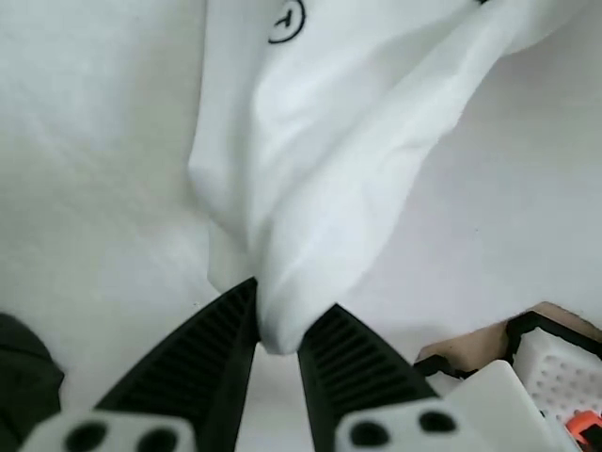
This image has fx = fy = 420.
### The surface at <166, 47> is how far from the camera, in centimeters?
14.8 centimeters

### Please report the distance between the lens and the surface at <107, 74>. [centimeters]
15.1 centimeters

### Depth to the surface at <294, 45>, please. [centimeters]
12.8 centimeters

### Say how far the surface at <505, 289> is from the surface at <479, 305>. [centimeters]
1.5 centimeters

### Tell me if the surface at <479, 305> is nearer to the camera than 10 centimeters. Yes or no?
no

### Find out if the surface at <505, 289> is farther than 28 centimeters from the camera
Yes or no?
no

